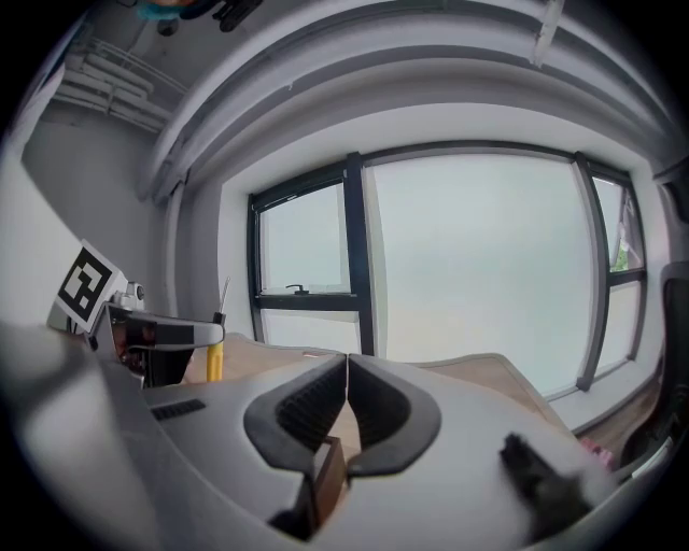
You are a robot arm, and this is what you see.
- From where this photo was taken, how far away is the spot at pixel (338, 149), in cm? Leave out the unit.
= 83.0
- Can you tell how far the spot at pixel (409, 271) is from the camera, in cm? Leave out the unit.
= 87.8
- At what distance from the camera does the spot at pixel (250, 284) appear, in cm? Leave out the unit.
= 118.9
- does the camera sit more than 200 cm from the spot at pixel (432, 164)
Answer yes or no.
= No
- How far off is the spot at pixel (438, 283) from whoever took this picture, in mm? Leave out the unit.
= 822
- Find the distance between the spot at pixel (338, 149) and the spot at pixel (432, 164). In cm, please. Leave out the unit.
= 57.0
